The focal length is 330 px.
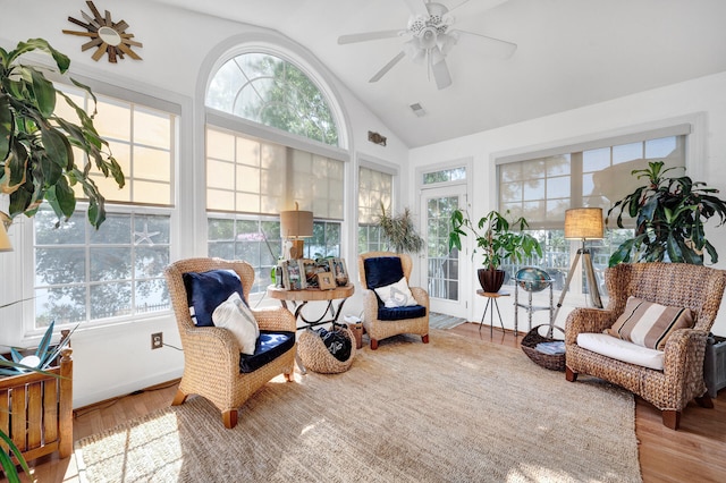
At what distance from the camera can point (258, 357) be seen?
211cm

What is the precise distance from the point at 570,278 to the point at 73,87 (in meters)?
4.48

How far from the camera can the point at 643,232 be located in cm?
294

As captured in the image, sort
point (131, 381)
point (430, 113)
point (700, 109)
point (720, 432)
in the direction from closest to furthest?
point (720, 432), point (131, 381), point (700, 109), point (430, 113)

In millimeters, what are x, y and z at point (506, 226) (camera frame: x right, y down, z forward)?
(1692, -181, 3850)

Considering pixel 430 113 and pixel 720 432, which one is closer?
pixel 720 432

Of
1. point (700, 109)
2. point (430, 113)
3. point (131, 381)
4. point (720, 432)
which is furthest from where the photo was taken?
point (430, 113)

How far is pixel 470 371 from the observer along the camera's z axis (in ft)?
9.25

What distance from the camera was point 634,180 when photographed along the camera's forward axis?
328 cm

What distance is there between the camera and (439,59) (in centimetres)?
263

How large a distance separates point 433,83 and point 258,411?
367 centimetres

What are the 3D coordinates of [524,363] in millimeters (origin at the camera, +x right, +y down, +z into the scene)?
(1481, 1117, 2992)

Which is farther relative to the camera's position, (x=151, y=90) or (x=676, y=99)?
(x=676, y=99)

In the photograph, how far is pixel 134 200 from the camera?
2523mm

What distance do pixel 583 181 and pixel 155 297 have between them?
4.40m

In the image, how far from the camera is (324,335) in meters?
2.89

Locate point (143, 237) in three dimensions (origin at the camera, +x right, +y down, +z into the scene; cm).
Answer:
(-177, -3, 263)

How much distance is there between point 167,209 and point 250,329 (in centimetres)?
135

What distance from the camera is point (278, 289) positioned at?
2.73 metres

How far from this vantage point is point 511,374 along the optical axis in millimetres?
2748

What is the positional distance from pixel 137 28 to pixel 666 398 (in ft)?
14.6

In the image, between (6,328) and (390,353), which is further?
(390,353)

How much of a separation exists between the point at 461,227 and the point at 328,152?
2086 mm
